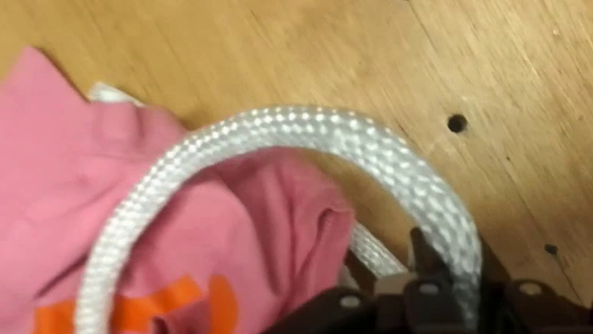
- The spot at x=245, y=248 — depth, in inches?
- That's 9.1 in.
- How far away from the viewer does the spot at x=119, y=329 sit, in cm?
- It's roughly 25.4 cm from the lens.
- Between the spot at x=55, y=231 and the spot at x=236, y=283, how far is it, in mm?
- ~86 mm
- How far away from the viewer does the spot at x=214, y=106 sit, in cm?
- Its depth is about 29.9 cm.
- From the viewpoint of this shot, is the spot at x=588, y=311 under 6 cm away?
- nope
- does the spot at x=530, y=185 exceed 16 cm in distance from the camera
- yep
